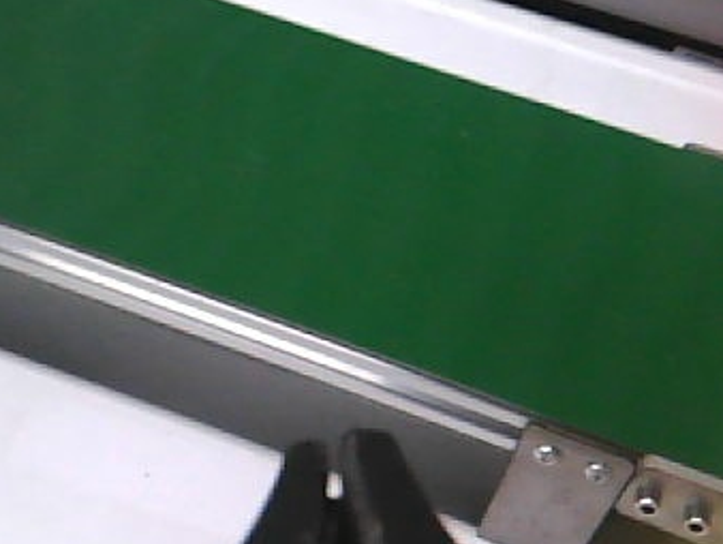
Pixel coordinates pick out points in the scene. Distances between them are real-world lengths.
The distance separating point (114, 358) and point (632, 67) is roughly 13.3 in.
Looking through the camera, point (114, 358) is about 14.2 in away.
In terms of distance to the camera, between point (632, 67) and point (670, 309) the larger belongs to point (632, 67).
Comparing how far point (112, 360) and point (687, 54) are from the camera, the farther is point (687, 54).
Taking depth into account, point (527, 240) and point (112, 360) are 5.9 in apart.
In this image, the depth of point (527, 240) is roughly 14.3 in.
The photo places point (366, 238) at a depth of 13.9 in.
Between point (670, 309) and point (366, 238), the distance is 4.1 in.
